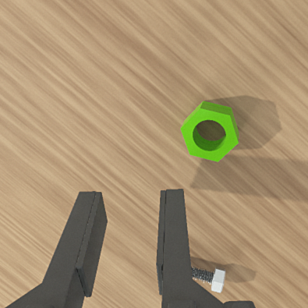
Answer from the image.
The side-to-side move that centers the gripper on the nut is 28 millimeters to the right.
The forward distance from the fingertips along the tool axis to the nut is 16 millimeters.
